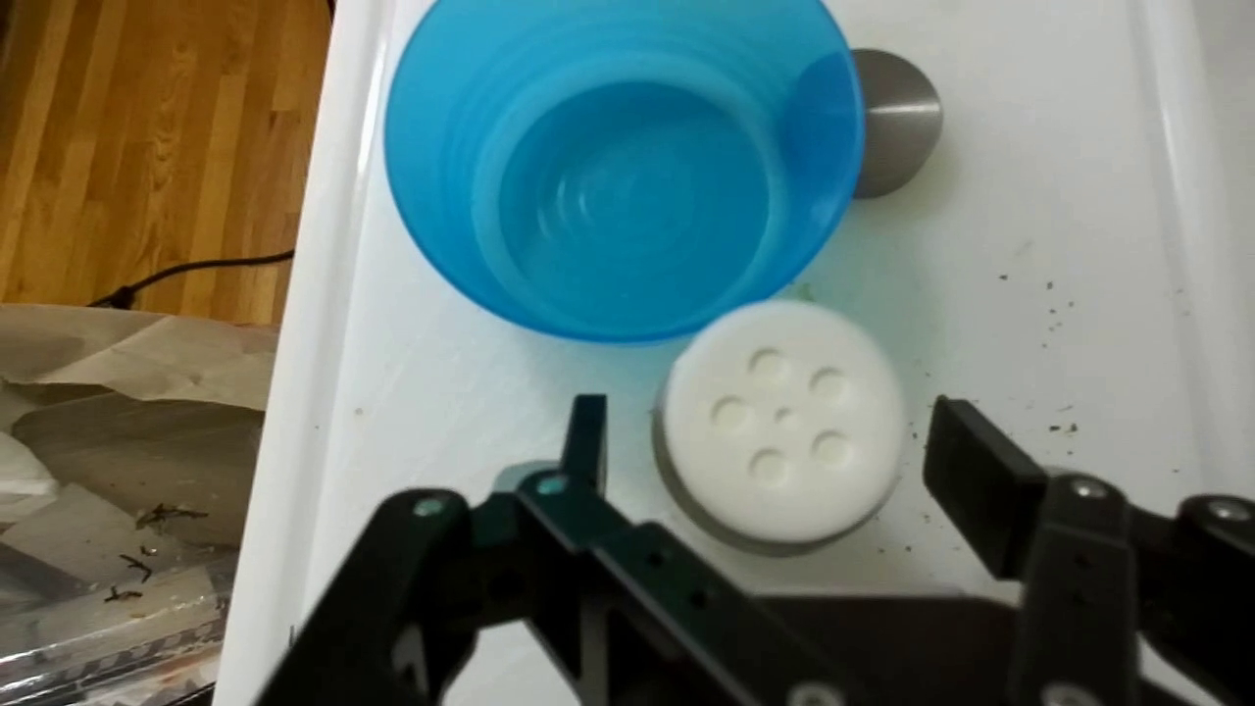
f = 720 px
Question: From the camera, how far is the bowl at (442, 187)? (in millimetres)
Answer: 199 mm

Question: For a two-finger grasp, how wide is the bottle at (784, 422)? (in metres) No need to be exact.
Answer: 0.04 m

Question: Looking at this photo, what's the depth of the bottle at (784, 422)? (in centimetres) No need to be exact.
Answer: 11 cm

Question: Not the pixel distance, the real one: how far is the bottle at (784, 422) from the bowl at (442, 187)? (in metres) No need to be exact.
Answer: 0.13 m

